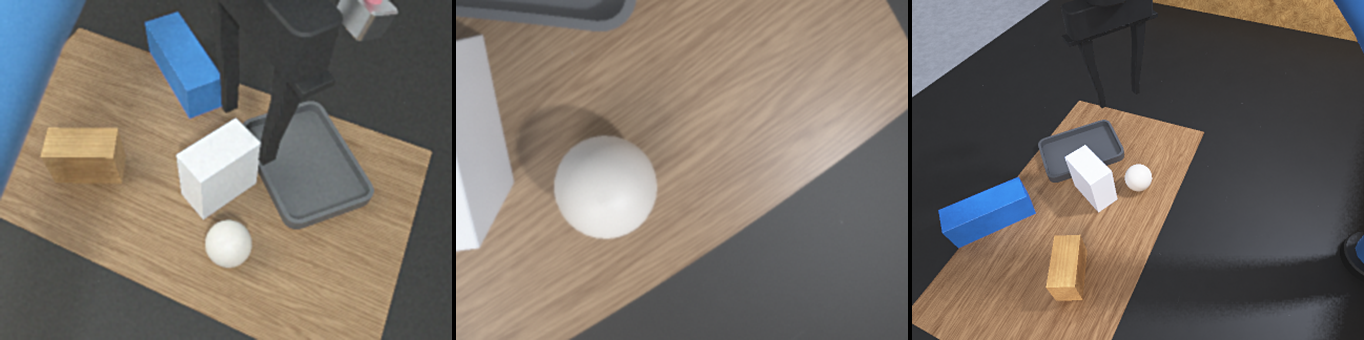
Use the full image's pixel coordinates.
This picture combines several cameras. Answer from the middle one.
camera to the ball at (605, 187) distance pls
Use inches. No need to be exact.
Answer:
around 11 inches
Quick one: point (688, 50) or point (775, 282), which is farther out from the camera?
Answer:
point (775, 282)
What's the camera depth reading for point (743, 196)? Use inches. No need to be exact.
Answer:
around 13 inches
